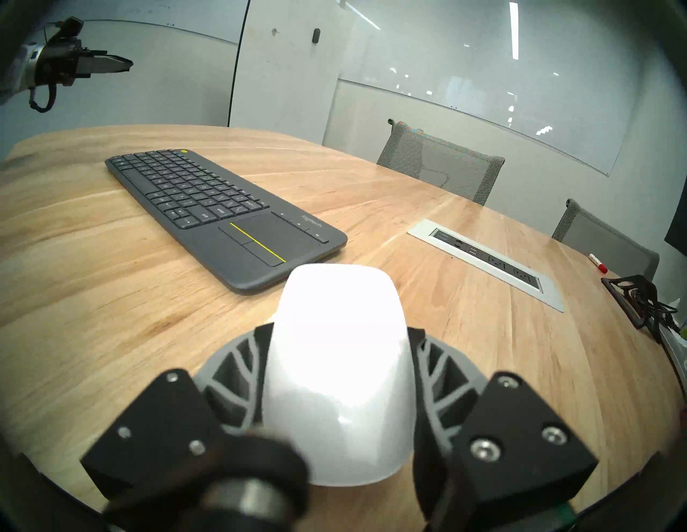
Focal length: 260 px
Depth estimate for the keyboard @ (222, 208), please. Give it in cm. approx. 26.0 cm
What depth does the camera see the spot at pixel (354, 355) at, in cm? approx. 8.8 cm
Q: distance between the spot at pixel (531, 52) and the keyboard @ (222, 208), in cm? approx. 287.8 cm
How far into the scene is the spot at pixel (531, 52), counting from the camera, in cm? approx. 174.8 cm
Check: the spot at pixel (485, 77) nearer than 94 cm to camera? nope
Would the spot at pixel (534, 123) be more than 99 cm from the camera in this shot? yep
